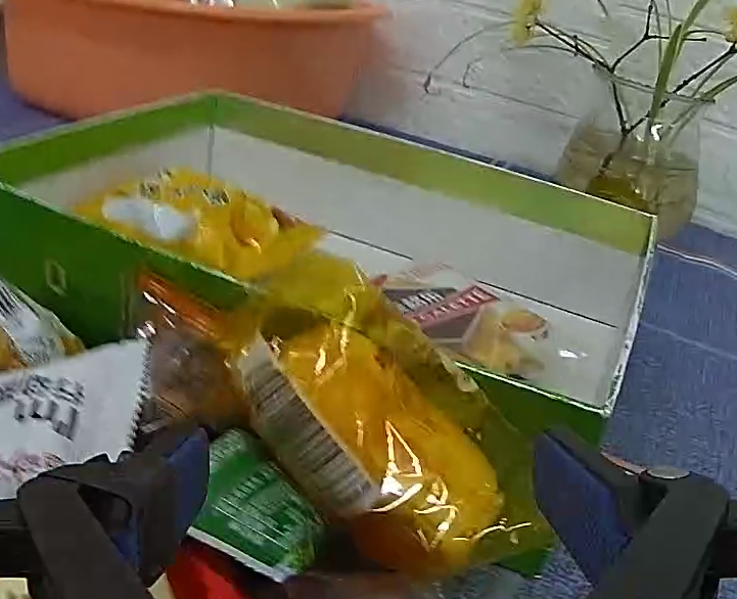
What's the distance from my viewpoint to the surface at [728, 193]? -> around 60.3 cm
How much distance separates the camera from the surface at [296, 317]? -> around 20.0 cm
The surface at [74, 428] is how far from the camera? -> around 19.6 cm
